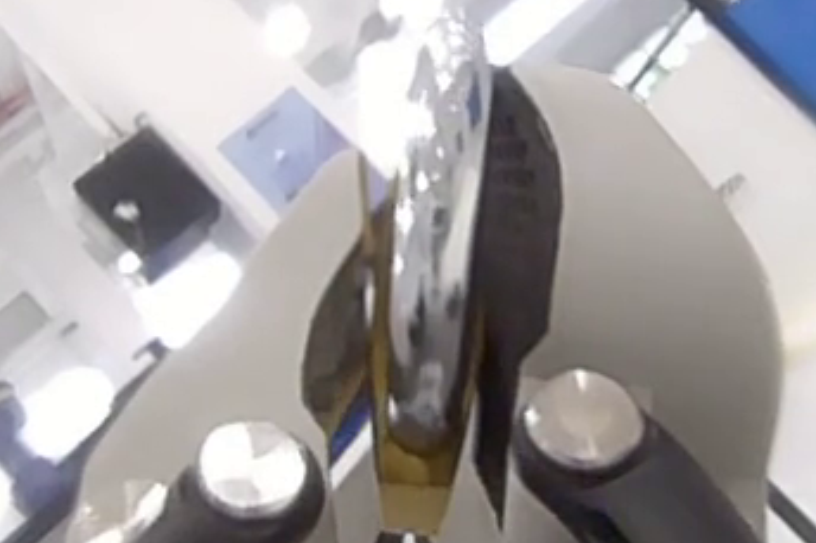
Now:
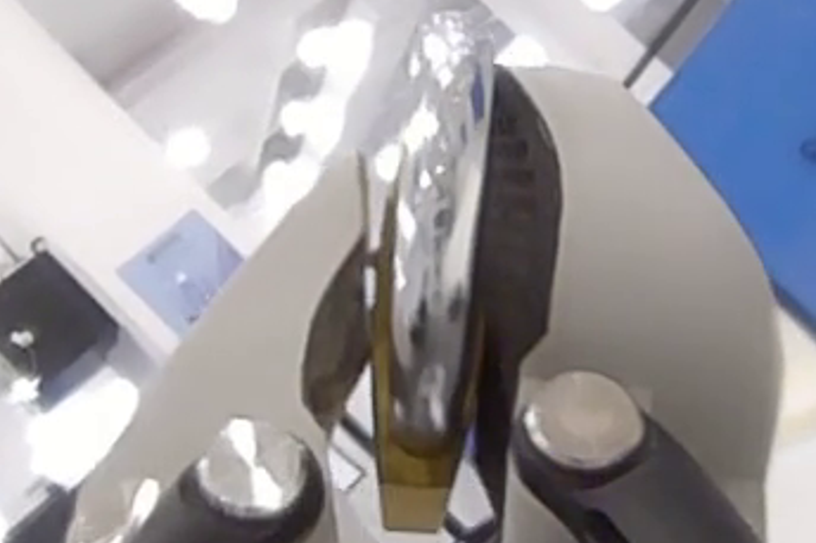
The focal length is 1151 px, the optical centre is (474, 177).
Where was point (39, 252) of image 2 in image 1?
[142, 128]
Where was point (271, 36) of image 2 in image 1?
out of view
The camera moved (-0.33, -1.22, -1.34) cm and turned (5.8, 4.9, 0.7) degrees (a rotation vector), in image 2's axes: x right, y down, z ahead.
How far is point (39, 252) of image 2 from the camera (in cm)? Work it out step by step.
Match in image 1: (142, 128)
Lens distortion: small
Without the rotation = (142, 128) rotated by (-5.8, -4.9, -0.7) degrees = (32, 250)
Disparity in x = 32 - 39 = -7 px, too small to triangulate
Estimated depth ~ 391.9 cm
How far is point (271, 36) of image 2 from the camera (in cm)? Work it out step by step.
Match in image 1: out of view, so can't triangulate
Estimated depth ~ 623.2 cm
